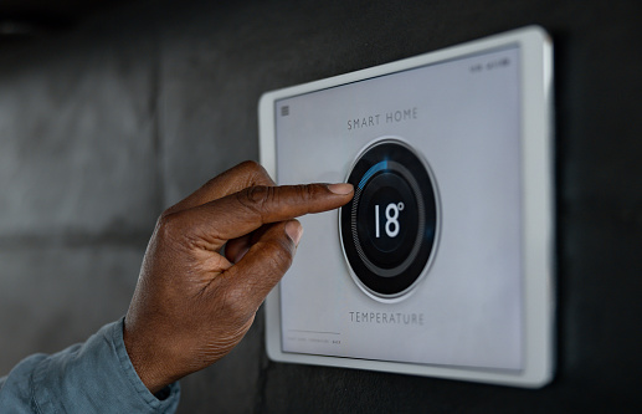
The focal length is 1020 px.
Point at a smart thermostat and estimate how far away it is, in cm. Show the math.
Position in the image: (424, 214)
Edge pixels: (404, 373), (443, 50)
Apparent span = √((443 - 404)² + (373 - 50)²) = 325 px
Actual span ≈ 17.6 cm
Distance = focal length × actual span / apparent span = 1020 × 17.6 / 325 = 55.2 cm
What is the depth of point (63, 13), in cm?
78.8
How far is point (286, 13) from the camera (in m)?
0.644
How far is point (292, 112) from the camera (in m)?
0.625
